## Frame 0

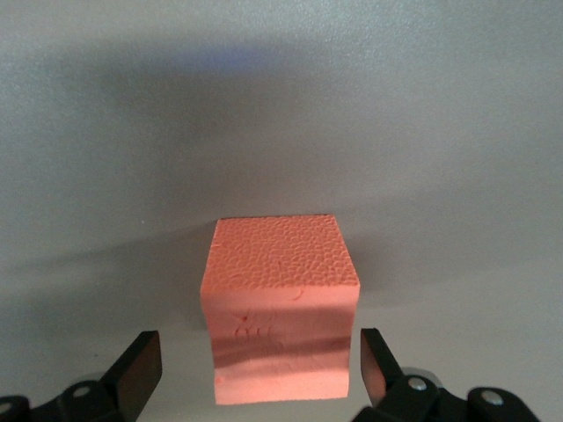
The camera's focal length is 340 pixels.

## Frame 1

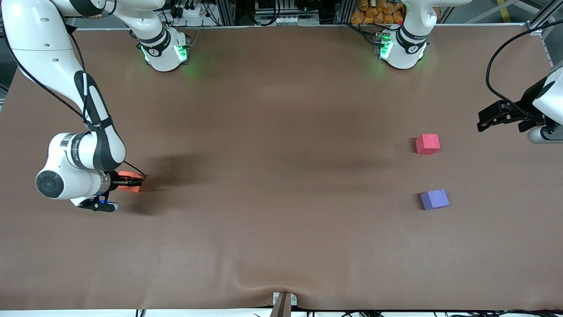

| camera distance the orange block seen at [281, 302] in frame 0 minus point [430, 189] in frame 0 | -5 cm |
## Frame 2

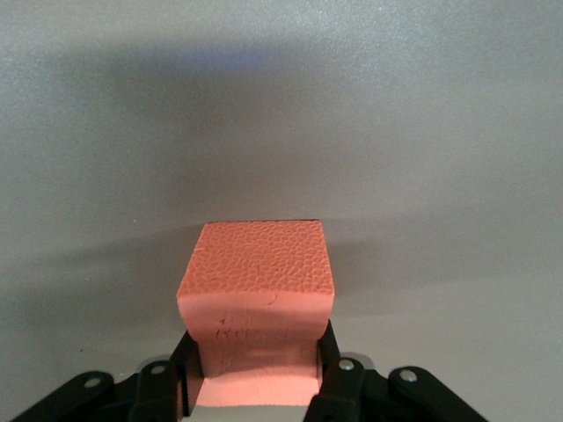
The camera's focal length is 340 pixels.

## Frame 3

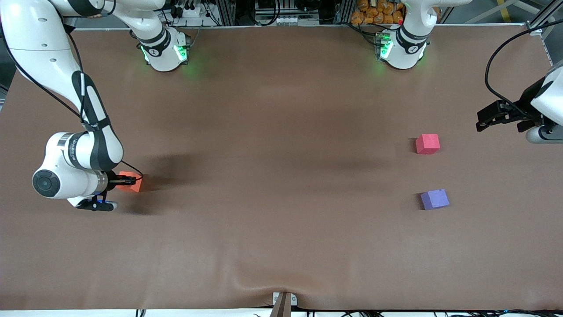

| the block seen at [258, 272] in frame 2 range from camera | 13 cm |
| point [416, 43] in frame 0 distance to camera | 15 cm |
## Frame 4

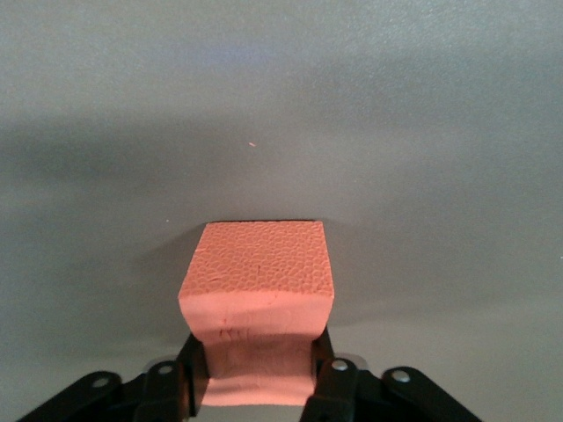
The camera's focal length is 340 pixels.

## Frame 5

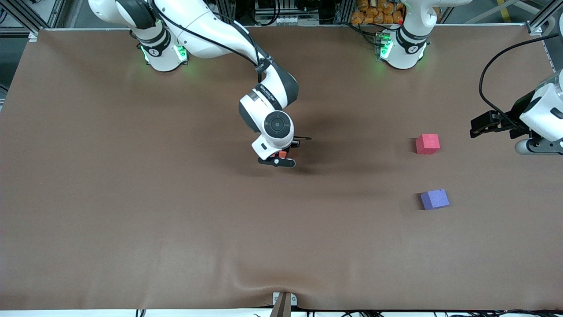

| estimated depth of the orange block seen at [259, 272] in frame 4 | 13 cm |
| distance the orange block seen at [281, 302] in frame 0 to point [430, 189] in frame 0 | 11 cm |
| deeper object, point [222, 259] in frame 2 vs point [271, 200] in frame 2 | Point [271, 200] in frame 2 |
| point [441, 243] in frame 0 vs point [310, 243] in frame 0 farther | Point [441, 243] in frame 0 |
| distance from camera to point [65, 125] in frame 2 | 16 cm |
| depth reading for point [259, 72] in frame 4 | 15 cm |
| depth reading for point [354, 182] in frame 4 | 18 cm |
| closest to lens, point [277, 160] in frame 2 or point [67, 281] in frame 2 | Point [277, 160] in frame 2 |
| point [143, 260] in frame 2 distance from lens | 19 cm |
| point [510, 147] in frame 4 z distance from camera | 17 cm |
